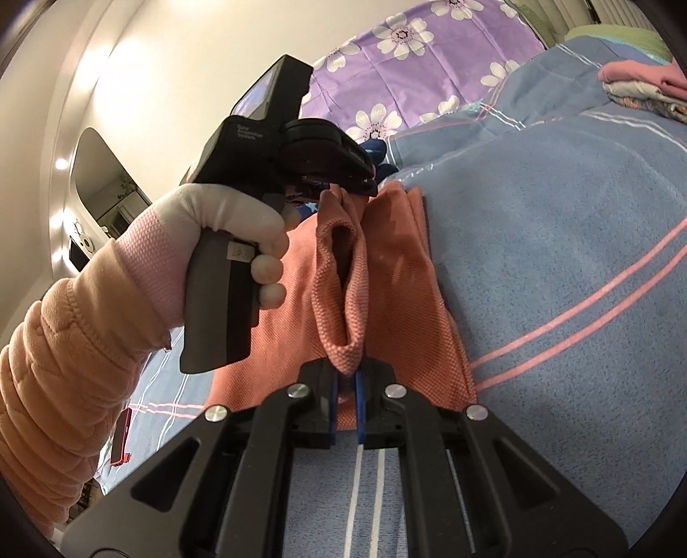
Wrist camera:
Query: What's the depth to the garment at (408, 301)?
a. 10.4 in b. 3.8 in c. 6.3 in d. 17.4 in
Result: c.
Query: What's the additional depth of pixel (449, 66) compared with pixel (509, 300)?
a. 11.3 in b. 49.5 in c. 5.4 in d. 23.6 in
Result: d.
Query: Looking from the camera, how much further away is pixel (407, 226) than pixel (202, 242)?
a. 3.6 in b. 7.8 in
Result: a.
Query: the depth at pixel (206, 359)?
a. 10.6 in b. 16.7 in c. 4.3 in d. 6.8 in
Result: c.
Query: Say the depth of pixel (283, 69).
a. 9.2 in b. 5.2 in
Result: b.
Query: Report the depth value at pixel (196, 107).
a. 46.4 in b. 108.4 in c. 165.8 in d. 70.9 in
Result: a.
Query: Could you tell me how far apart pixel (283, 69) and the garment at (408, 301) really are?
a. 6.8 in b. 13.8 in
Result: a.
